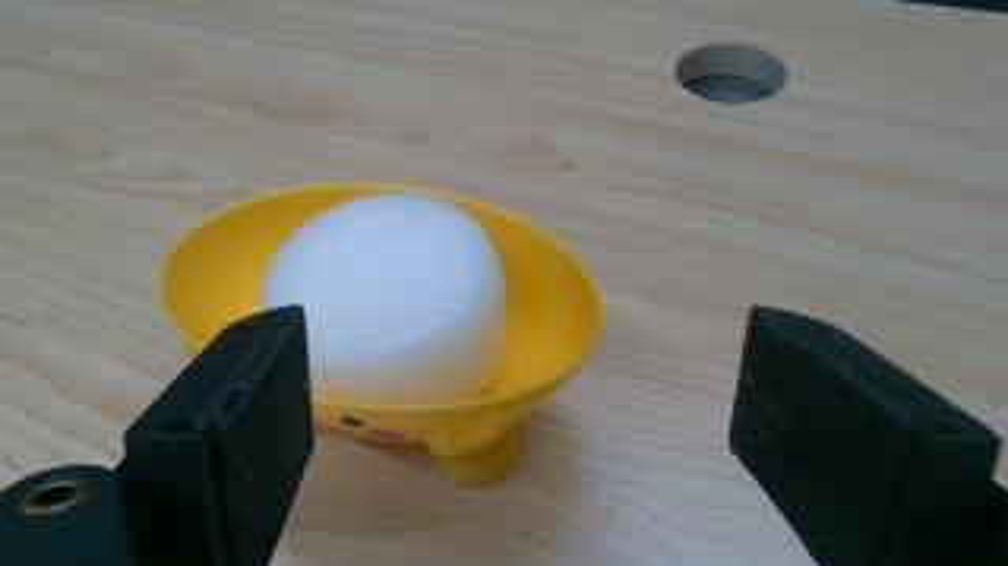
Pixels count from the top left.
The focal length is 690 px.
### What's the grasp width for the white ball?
6.2 cm

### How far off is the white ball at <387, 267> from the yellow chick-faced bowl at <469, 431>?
4.6 cm

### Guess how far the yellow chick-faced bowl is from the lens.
16.8 cm

